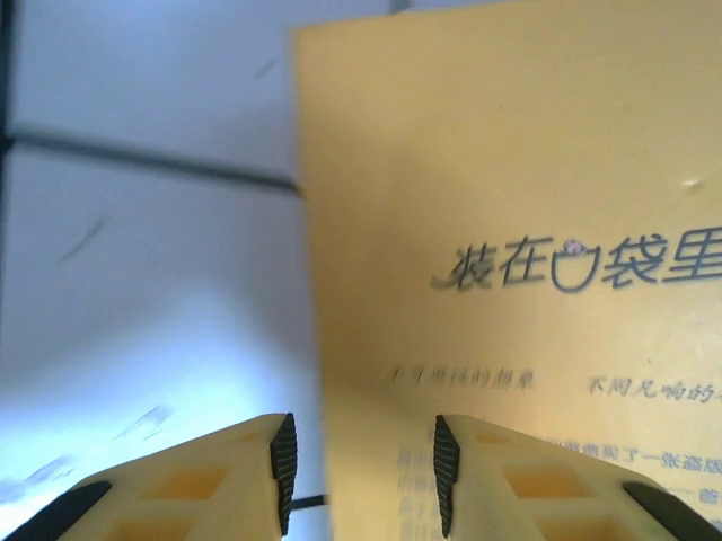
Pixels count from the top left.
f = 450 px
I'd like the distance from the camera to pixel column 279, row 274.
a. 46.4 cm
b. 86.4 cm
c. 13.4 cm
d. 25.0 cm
c.
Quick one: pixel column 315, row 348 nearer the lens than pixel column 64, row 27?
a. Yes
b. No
b.
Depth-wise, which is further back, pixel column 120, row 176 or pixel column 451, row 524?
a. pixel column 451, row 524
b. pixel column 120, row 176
b.
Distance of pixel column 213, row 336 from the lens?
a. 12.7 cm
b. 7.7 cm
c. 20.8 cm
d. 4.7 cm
a.
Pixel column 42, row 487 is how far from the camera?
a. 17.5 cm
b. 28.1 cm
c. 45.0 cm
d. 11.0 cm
d.
